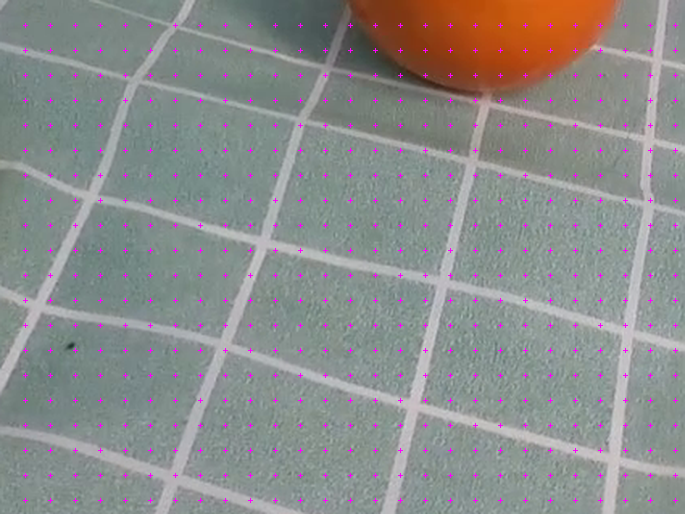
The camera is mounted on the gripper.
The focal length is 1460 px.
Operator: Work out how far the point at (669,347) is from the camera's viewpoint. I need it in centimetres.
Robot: About 37.7 cm.
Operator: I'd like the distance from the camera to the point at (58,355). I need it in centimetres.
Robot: About 35.1 cm.
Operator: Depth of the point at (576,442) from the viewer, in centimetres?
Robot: About 35.4 cm.
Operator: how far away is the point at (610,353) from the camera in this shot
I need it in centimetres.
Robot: About 37.3 cm.
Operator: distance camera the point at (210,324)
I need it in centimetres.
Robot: About 36.2 cm.
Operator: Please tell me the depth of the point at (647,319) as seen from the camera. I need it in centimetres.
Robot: About 38.1 cm.
